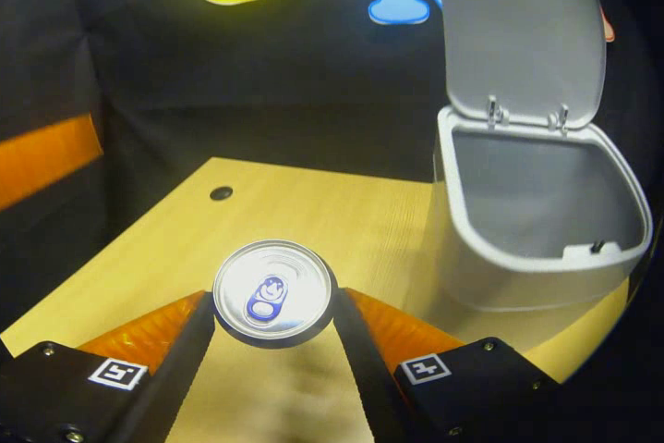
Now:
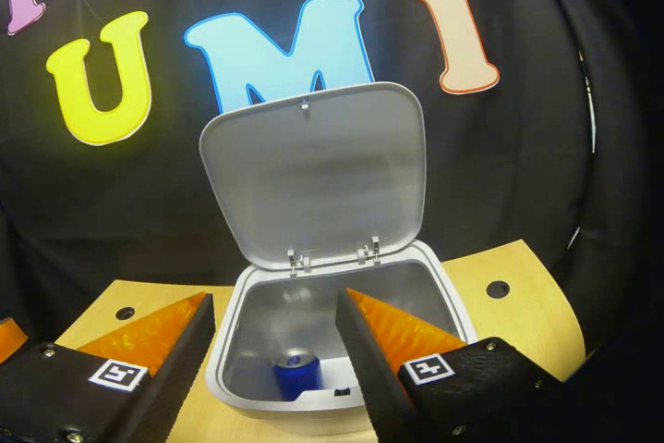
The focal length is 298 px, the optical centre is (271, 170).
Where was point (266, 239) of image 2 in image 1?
[469, 79]
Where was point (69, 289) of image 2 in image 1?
[157, 168]
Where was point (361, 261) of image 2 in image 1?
[551, 129]
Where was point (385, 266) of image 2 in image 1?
[569, 142]
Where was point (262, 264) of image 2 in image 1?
[460, 108]
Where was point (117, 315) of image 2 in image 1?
[211, 196]
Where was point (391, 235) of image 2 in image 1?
[575, 109]
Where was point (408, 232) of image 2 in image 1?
[588, 111]
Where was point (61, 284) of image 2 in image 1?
[148, 163]
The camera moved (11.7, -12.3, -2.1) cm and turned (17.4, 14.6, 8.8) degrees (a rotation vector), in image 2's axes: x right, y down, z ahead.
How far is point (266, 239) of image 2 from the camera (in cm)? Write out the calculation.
In image 1: (469, 79)
Lens distortion: too large to triangulate
Estimated depth: about 30.1 cm
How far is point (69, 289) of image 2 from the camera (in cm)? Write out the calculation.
In image 1: (157, 168)
Lens distortion: too large to triangulate
Estimated depth: about 73.9 cm
